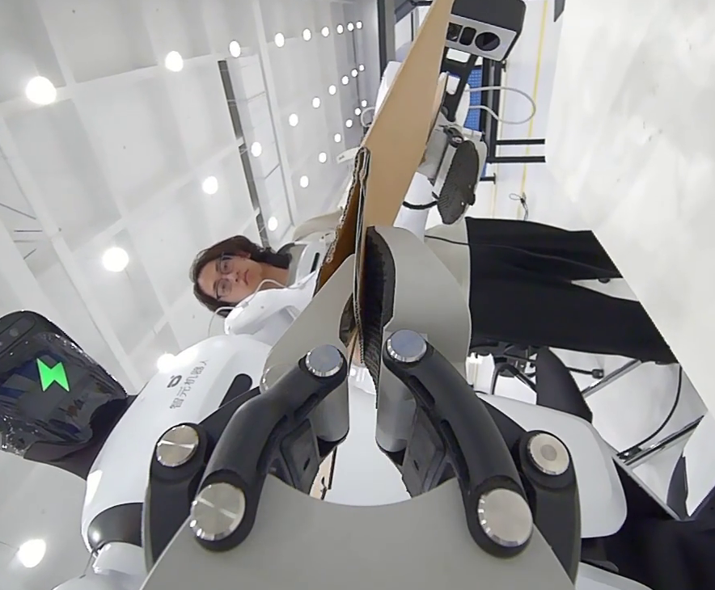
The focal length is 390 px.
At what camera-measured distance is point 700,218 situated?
0.28 meters

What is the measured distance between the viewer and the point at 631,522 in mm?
634

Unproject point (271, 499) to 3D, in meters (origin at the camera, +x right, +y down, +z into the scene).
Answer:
(-0.014, 0.032, 0.066)

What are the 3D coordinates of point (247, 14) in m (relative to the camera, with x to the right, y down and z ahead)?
(-1.487, -3.621, 4.615)

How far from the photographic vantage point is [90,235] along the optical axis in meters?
3.40

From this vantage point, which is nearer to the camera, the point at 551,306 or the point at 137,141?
the point at 551,306

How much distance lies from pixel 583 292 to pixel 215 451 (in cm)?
111.5

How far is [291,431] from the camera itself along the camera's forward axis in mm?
79

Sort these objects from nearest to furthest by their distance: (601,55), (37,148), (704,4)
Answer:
(704,4), (601,55), (37,148)

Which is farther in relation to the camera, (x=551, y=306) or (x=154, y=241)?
(x=154, y=241)

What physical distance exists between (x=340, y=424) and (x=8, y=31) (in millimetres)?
4069

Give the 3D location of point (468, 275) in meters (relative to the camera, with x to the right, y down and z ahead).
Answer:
(0.292, -0.052, 1.044)

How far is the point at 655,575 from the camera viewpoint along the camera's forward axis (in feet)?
1.82

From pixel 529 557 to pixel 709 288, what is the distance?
1.105 ft

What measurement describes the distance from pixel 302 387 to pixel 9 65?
3995 millimetres

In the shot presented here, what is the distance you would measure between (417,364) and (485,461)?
2.4 cm

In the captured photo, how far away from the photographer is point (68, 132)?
3.10 metres

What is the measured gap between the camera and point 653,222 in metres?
0.36

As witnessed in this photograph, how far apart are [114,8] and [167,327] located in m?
3.11

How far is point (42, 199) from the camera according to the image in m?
2.96

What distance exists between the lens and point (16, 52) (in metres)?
2.65

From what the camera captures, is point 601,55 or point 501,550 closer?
point 501,550

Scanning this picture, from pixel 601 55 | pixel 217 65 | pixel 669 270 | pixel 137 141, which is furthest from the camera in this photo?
pixel 217 65
